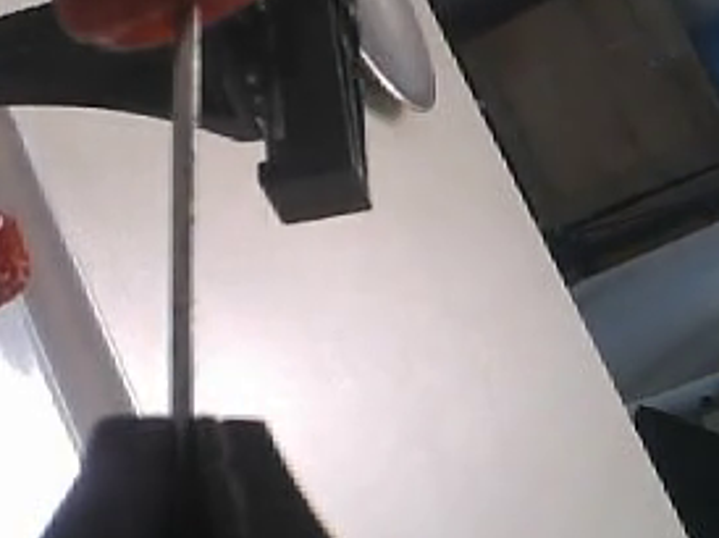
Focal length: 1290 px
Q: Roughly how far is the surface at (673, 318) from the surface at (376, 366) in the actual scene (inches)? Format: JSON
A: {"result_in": 67.1}
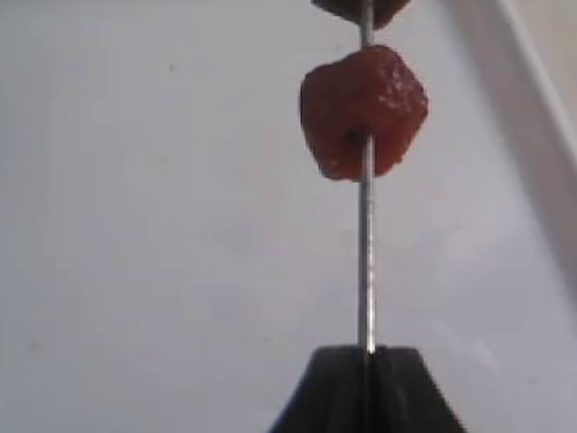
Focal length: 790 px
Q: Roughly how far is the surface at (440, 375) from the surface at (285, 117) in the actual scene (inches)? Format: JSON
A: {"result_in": 3.3}
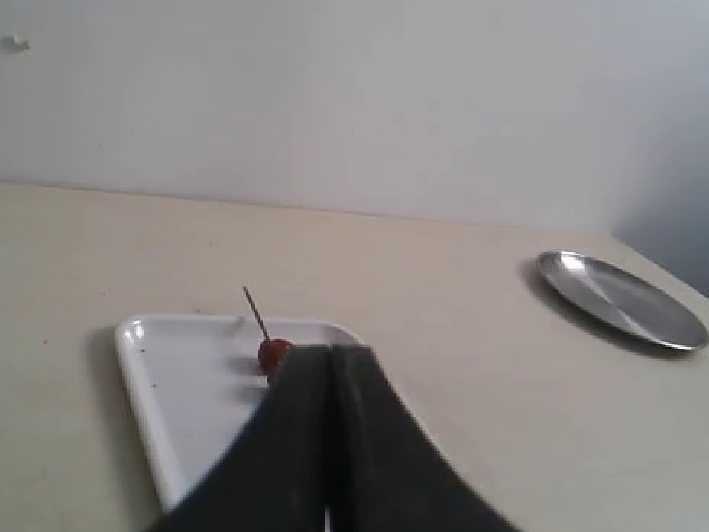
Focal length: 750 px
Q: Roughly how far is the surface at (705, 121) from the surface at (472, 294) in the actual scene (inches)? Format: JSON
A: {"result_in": 23.0}
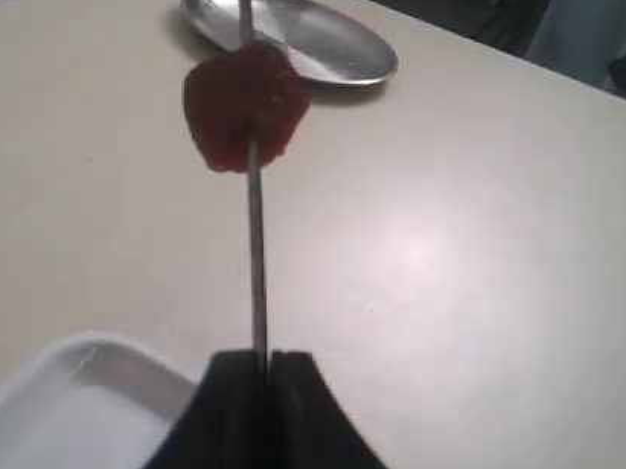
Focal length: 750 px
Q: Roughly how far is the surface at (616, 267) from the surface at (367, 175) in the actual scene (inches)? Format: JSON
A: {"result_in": 6.8}
